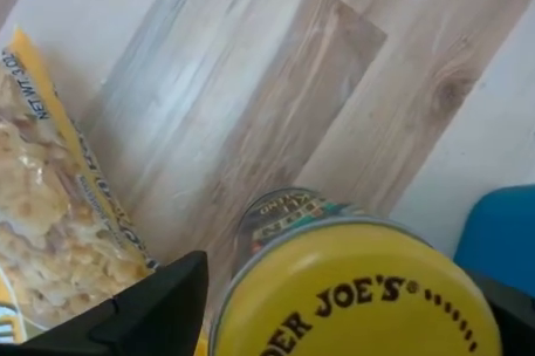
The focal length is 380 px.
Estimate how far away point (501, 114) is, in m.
0.170
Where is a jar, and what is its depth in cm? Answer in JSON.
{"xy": [354, 315], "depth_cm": 6.0}
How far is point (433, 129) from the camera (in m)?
0.168
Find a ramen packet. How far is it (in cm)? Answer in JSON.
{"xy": [8, 210], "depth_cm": 11.5}
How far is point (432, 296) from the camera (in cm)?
6.1
